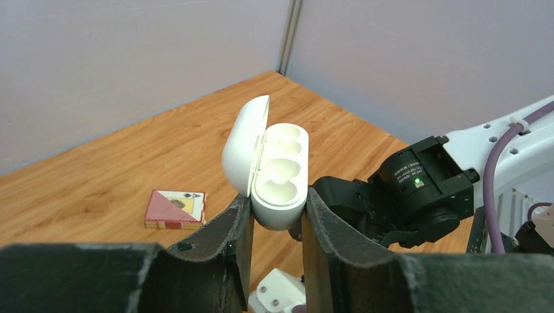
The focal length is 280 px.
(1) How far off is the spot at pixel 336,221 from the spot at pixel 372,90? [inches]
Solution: Approximately 32.2 inches.
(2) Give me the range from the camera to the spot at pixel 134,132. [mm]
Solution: Its depth is about 609 millimeters.
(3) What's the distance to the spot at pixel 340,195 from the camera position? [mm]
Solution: 256 millimeters.
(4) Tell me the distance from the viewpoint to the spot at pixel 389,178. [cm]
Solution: Roughly 27.7 centimeters from the viewpoint.
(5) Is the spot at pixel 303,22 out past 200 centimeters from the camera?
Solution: no
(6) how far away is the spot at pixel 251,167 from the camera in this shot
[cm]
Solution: That's 11.2 centimeters.
